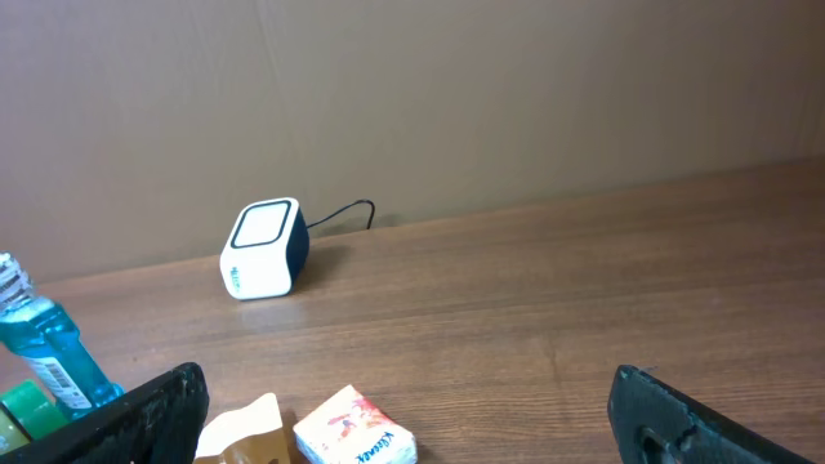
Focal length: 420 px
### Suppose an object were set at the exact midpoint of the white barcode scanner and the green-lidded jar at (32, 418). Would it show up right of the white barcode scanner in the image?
no

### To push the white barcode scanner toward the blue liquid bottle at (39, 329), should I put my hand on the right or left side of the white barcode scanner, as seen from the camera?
right

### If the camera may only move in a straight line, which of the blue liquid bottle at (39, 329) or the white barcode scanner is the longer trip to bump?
the white barcode scanner

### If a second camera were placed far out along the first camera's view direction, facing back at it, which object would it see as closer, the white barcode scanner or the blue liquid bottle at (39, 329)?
the white barcode scanner

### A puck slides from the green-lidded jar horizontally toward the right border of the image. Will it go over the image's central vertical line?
yes

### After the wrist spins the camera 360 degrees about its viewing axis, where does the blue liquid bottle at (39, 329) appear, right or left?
left

